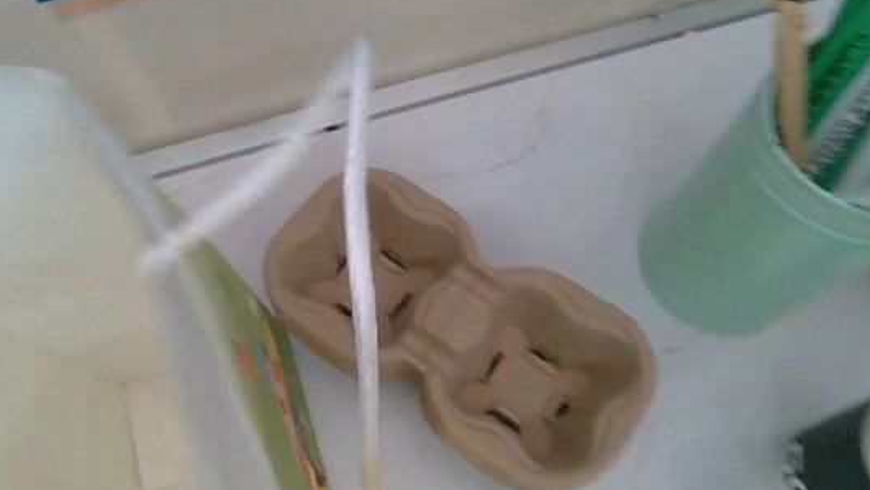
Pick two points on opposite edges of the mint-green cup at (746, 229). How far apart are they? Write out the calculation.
True size ≈ 9.5 cm
Opposite edges: (695, 170), (808, 300)
Size in pixels = sqrt((808 - 695)^2 + (300 - 170)^2) = 172 px
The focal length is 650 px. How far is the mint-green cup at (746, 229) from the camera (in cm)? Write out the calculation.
Depth = focal length * true size / size in pixels = 650 * 9.5 / 172 = 35.9 cm
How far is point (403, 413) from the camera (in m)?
0.403
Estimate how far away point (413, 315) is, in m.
0.349
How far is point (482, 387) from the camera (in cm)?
36.6
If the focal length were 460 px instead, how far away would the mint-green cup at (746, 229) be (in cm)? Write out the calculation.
Depth = focal length * true size / size in pixels = 460 * 9.5 / 172 = 25.4 cm
